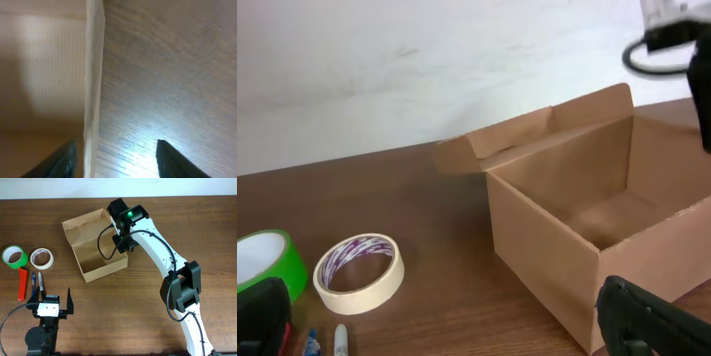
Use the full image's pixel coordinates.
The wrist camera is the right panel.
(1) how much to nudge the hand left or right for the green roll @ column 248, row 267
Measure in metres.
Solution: Something like 0.221 metres to the left.
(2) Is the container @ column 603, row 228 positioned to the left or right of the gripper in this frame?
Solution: Hmm, right.
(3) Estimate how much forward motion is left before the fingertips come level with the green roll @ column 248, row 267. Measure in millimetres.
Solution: Still 204 millimetres.
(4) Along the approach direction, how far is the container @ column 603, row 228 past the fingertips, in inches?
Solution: 8.6 inches ahead.
